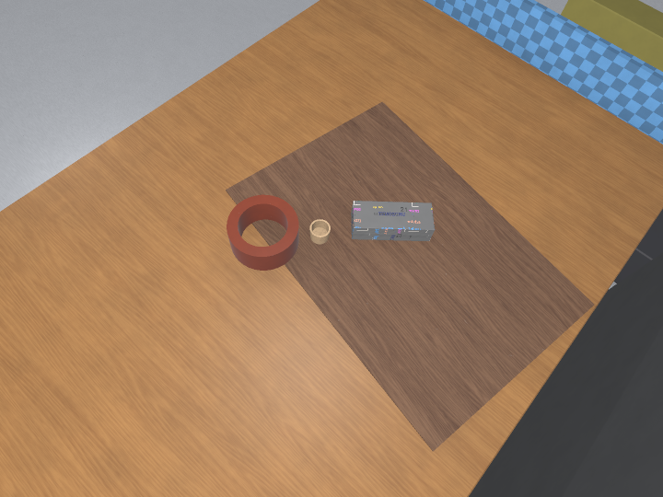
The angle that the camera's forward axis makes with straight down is 28 degrees.
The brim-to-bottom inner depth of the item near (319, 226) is 20mm.
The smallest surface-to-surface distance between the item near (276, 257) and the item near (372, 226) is 86mm.
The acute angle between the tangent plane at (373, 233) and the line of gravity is 0 degrees.
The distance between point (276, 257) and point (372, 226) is 157mm.
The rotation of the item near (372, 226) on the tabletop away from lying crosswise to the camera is 0 degrees.
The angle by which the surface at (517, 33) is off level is 90 degrees.
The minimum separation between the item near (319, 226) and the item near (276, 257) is 18mm.
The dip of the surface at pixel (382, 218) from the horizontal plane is 0 degrees.
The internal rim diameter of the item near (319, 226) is 28mm.
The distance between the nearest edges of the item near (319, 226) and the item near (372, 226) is 36mm.
